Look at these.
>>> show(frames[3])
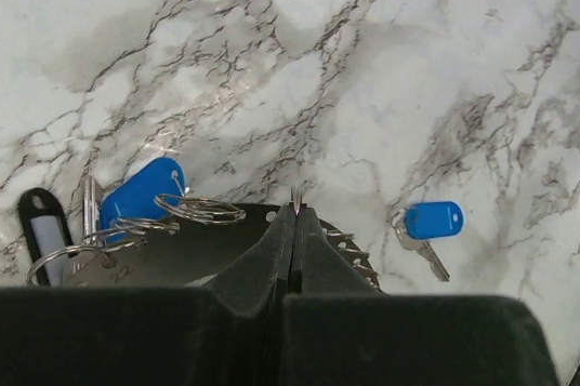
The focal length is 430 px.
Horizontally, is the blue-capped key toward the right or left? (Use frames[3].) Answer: right
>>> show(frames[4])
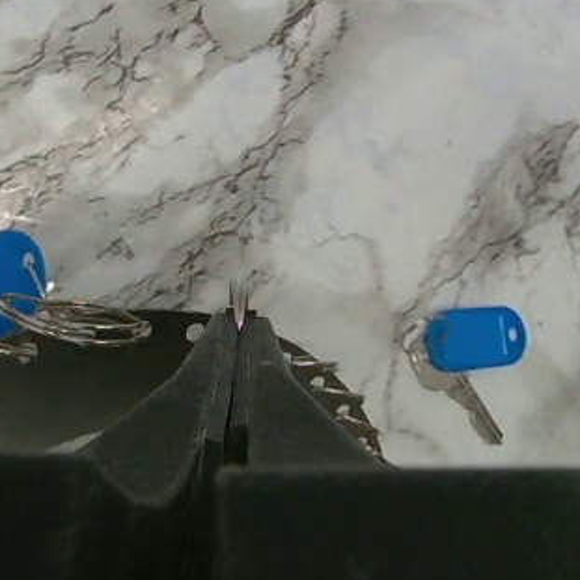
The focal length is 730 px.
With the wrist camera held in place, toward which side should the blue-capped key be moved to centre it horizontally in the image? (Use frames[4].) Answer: left
